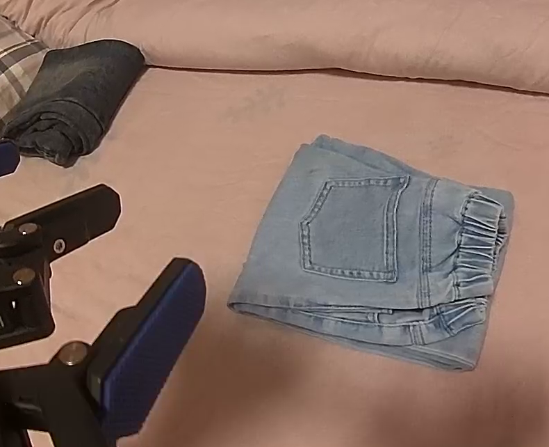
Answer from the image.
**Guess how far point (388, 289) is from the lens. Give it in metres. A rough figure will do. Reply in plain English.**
0.34 meters from the camera.

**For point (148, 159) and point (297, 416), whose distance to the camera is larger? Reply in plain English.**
Point (148, 159), by depth.

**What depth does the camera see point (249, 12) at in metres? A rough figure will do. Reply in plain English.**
That's 0.55 meters.

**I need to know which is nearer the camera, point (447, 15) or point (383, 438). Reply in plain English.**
Pretty sure it's point (383, 438).

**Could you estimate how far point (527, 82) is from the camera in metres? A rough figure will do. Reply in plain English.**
Point (527, 82) sits about 0.41 meters away.

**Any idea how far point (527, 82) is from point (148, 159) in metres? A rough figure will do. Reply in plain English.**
Approximately 0.49 meters.

